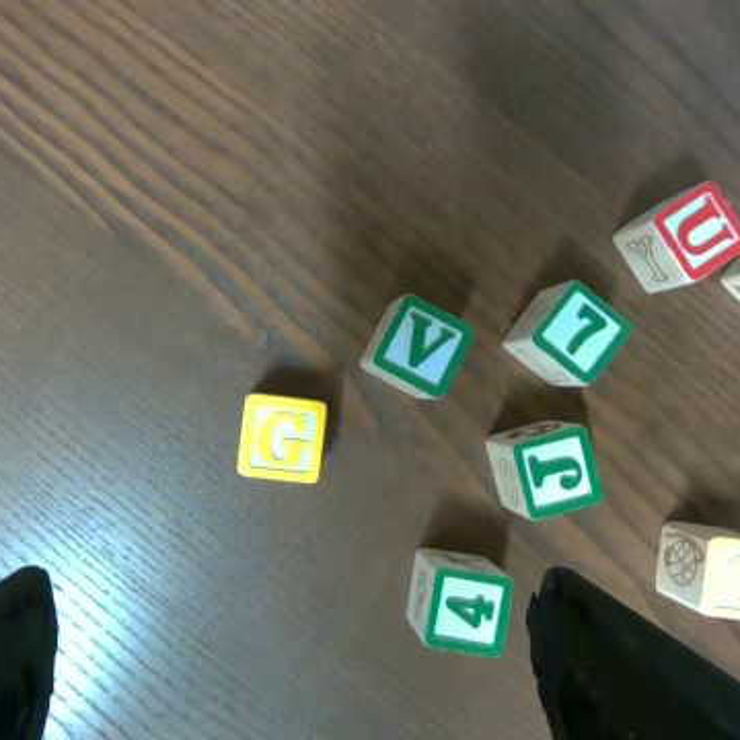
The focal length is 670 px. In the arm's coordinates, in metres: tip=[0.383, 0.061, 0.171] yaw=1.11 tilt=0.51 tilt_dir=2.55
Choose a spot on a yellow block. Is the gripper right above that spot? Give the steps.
Yellow block: pixel (280, 442)
Spot straight below the gripper: (254, 484)
Error right in the image ≈ 0.009 m
Error up in the image ≈ 0.016 m
Image right, in the arm's axes = (cos(yaw), sin(yaw)) = (cos(1.11), sin(1.11)) = (0.445, 0.896)
Image up, in the arm's axes = (-sin(yaw), cos(yaw)) = (-0.896, 0.445)
Move = error right × image right + error up × image up = 0.009 × (0.445, 0.896) + 0.016 × (-0.896, 0.445) = (-0.010, 0.015) m
New position = tip + move = (0.383, 0.061) + (-0.010, 0.015) = (0.373, 0.076) m
Distance to move = √((-0.010)² + 0.015²) = 0.018 m
Lined up (within 0.02 m)? 0.018 < 0.02, so yes
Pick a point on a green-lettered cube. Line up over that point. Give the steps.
Green-lettered cube: pixel (459, 599)
Spot straight below the gripper: (254, 484)
Error right in the image ≈ 0.077 m
Error up in the image ≈ -0.042 m
Image right, in the arm's axes = (cos(yaw), sin(yaw)) = (cos(1.11), sin(1.11)) = (0.445, 0.896)
Image up, in the arm's axes = (-sin(yaw), cos(yaw)) = (-0.896, 0.445)
Move = error right × image right + error up × image up = 0.077 × (0.445, 0.896) + (-0.042) × (-0.896, 0.445) = (0.072, 0.050) m
New position = tip + move = (0.383, 0.061) + (0.072, 0.050) = (0.455, 0.111) m
Distance to move = √(0.072² + 0.050²) = 0.088 m
Lined up before moving (within 0.02 m)? 0.088 ≥ 0.02, so no
